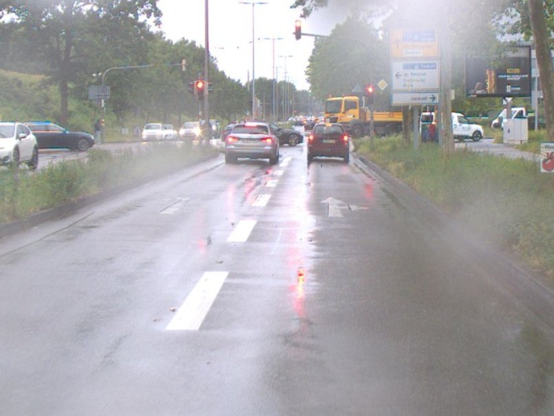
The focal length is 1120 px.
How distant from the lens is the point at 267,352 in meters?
7.72

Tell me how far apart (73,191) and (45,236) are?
3.98m

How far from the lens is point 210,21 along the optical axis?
5283 cm

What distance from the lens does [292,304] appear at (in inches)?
387

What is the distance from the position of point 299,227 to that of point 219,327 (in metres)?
36.2

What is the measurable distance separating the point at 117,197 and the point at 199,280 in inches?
463

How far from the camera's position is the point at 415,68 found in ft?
145

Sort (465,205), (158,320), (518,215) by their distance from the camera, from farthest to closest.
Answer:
(465,205)
(518,215)
(158,320)

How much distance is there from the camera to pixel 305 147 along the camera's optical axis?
44.7 meters

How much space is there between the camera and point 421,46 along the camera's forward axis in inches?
1736

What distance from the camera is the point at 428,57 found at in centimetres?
4410

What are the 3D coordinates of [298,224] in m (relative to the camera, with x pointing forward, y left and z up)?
(44.65, -0.86, -0.64)

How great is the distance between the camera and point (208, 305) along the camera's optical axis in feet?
31.6

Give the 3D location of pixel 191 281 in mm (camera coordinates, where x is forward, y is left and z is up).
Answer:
(11001, 824, -668)

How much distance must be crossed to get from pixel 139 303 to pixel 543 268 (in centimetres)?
396

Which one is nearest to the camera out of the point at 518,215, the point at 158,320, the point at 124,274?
the point at 158,320

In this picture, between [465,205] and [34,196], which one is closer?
[465,205]

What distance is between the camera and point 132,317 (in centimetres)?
906

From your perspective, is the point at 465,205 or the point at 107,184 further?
the point at 107,184

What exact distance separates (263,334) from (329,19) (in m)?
37.0

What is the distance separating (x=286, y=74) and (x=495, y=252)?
1273 inches

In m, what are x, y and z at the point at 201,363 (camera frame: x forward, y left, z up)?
(7.37, 0.48, -0.96)
